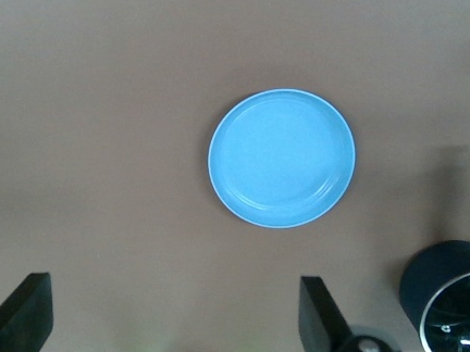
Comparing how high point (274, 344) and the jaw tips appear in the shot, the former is lower.
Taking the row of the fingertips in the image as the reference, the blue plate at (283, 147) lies above it.
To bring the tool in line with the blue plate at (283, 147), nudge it right.
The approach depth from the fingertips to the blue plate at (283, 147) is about 42.0 centimeters.
